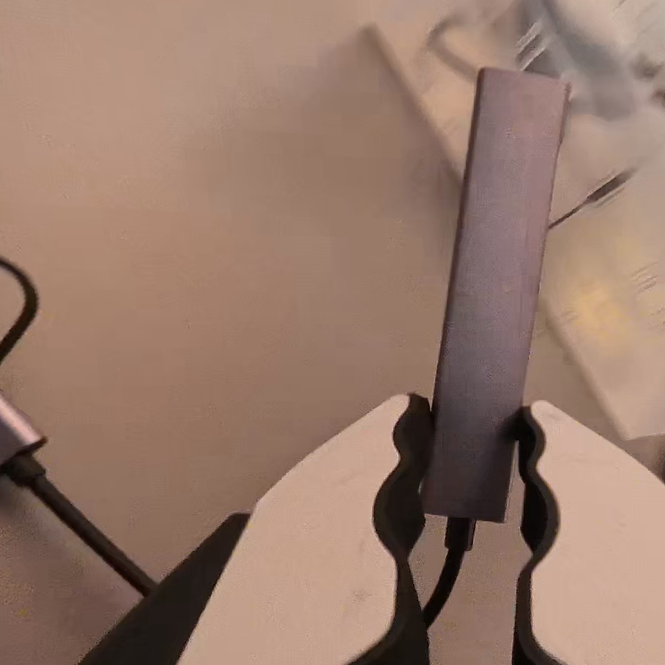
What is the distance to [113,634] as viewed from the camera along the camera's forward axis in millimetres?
77

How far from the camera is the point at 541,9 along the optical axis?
266mm

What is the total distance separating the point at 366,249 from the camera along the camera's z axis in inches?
10.66

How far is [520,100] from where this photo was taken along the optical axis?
0.143 metres

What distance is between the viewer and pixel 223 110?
0.259 meters

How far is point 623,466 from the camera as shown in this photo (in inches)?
3.63

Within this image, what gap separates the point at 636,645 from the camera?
59 millimetres

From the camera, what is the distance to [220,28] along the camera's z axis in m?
0.276

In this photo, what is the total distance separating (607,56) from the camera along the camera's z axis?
0.822ft

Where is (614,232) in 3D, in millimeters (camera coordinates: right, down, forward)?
(139, -49, 280)
